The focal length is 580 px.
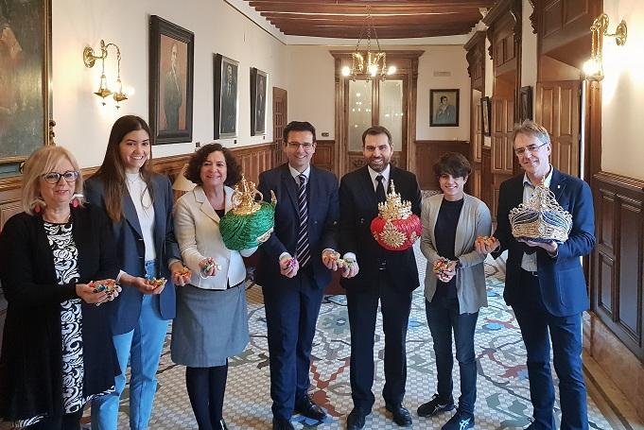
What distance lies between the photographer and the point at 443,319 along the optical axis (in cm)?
342

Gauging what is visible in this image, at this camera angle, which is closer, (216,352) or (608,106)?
(216,352)

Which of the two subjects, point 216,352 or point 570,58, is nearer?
point 216,352

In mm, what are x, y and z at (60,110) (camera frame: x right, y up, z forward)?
(-2124, 851, 4730)

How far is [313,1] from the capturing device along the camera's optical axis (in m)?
10.6

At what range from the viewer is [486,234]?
3.25 meters

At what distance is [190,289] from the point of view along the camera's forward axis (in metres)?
2.99

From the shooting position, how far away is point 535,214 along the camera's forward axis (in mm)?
2768

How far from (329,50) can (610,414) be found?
1306 centimetres

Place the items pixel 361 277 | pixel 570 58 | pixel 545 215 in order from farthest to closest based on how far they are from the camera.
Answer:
pixel 570 58 → pixel 361 277 → pixel 545 215

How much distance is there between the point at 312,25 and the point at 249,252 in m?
11.5

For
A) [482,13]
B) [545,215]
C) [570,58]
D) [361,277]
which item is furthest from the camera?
[482,13]

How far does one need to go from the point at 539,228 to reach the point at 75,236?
2.08 m

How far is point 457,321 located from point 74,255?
6.74 ft

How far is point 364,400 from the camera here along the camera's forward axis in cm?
346

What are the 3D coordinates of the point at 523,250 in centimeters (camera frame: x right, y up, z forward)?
(106, -19, 307)

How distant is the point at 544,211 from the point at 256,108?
9.39m

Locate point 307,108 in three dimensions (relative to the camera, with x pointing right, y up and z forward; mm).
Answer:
(-378, 2849, 15555)

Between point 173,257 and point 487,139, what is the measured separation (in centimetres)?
929

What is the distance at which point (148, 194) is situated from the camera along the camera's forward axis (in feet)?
9.71

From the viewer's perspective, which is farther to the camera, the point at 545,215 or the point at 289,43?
the point at 289,43

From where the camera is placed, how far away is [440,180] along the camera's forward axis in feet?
10.8

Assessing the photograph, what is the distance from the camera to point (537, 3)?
6.93m
